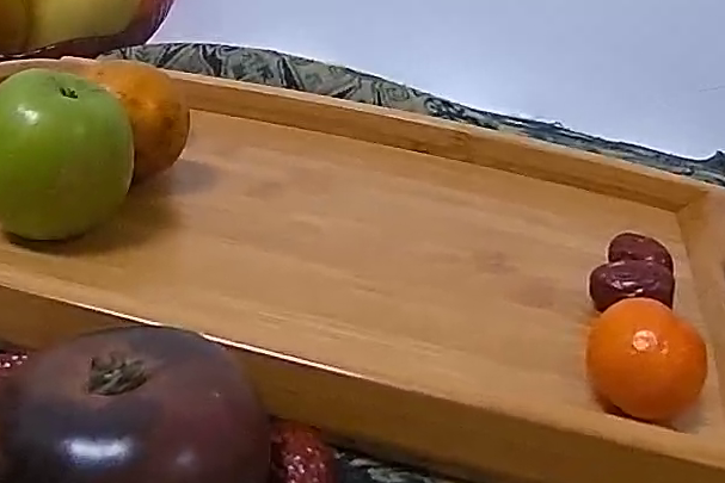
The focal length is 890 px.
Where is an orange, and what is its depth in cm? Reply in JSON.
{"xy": [152, 111], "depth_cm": 33.9}
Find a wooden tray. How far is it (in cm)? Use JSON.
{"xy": [379, 440], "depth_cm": 22.8}
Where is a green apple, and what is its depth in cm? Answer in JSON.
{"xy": [51, 153], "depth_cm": 28.6}
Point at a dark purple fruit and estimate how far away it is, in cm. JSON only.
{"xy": [129, 440], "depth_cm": 18.2}
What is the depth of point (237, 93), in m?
0.47
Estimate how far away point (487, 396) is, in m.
0.21
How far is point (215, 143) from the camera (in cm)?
42.9
